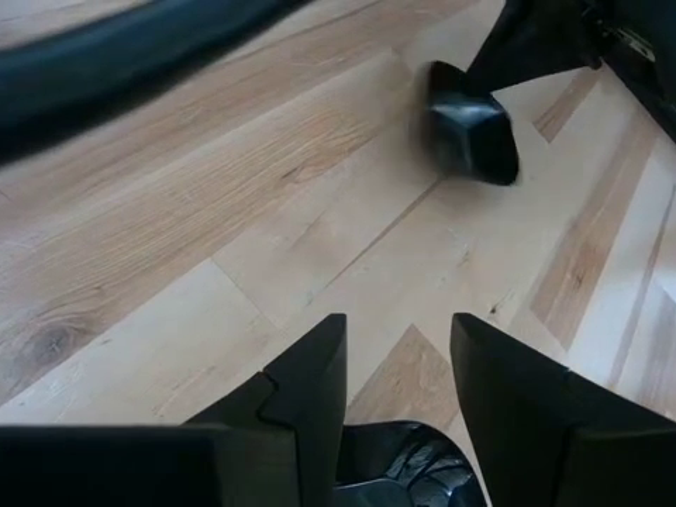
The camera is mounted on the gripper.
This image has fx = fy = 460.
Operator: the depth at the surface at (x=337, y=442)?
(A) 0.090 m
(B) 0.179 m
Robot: A
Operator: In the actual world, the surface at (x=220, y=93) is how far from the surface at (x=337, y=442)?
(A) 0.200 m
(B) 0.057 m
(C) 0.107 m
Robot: A
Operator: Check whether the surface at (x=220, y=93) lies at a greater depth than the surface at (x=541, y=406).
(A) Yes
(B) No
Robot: A
